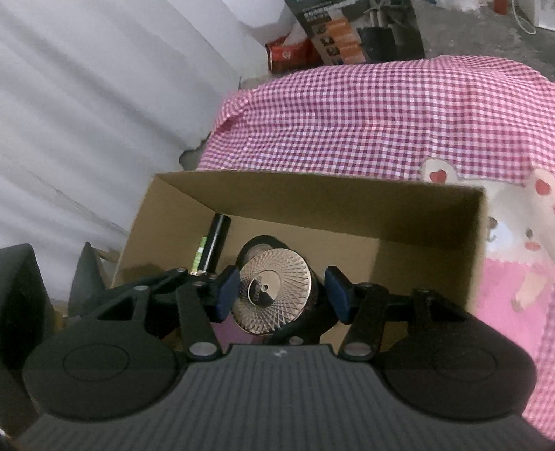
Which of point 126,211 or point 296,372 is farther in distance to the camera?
point 126,211

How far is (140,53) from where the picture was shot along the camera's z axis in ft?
2.917

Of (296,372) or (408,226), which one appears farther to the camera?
(408,226)

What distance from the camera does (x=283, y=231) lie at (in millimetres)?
322

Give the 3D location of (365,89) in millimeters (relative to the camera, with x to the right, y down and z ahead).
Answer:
(119, -183, 307)

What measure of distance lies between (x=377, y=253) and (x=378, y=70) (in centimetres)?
25.4

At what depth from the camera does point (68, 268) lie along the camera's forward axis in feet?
3.059

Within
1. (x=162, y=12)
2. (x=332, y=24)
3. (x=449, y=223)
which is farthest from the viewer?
(x=162, y=12)

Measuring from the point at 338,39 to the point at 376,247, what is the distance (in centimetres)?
91.6

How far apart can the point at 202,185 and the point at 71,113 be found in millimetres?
1020

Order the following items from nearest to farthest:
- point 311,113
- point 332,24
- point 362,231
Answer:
point 362,231 → point 311,113 → point 332,24

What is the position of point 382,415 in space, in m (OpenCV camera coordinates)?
(0.020, 0.037, 0.037)

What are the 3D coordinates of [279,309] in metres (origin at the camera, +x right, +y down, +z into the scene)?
(0.001, 0.042, 0.126)

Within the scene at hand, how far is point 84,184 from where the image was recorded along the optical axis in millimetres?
907

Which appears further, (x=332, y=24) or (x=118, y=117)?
(x=118, y=117)

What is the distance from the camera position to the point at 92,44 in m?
0.701

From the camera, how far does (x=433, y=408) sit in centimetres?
3.5

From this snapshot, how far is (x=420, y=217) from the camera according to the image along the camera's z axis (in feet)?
0.609

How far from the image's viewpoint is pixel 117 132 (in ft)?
3.225

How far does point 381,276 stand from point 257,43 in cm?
131.8

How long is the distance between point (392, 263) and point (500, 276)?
117mm

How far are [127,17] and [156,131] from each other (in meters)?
0.618

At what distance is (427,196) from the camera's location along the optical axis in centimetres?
15.7
